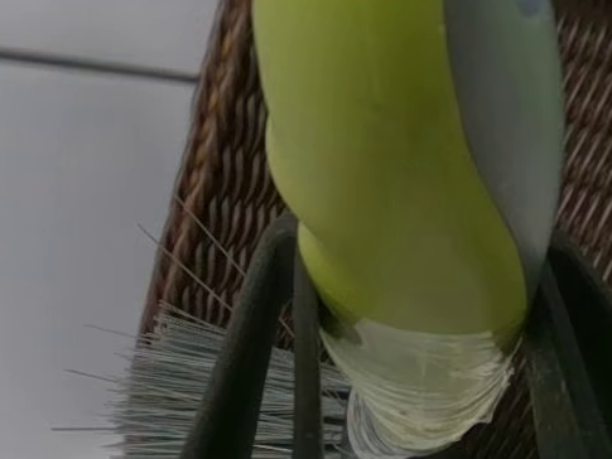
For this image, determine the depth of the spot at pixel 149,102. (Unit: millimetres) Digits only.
297
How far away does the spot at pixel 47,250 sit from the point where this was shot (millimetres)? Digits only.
294
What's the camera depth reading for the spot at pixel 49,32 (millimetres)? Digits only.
260
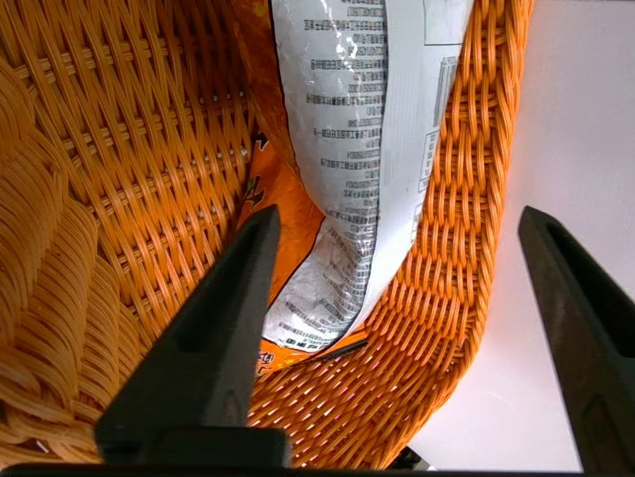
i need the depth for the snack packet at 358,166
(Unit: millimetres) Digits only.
128
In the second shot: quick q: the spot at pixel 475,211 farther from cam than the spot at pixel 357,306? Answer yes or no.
Yes.
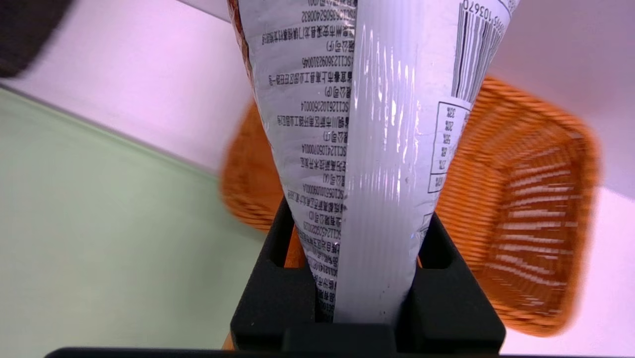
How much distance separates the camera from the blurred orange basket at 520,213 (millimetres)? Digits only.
312
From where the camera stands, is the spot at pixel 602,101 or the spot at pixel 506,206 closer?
spot at pixel 602,101
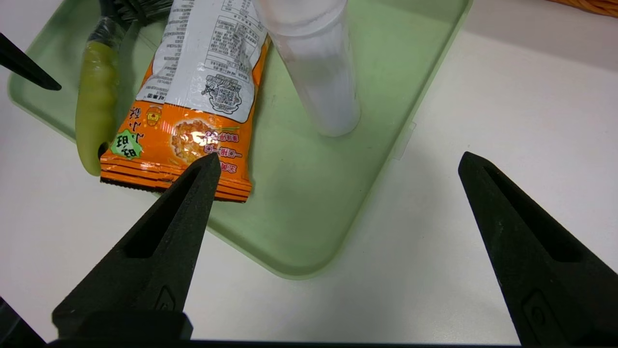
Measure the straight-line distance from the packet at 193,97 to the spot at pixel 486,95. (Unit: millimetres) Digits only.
205
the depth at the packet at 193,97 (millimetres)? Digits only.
211
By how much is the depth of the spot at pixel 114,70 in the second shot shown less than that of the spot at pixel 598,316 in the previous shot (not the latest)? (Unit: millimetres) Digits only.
198
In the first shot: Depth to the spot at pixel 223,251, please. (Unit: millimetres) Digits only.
329
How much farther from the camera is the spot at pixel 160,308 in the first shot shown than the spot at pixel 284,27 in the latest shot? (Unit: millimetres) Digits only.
206
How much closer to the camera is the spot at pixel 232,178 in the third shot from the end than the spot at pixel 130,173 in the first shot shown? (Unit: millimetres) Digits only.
118
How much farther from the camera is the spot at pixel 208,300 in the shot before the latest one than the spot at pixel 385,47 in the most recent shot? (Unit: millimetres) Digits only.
43
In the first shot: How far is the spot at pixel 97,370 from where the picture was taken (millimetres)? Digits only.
332
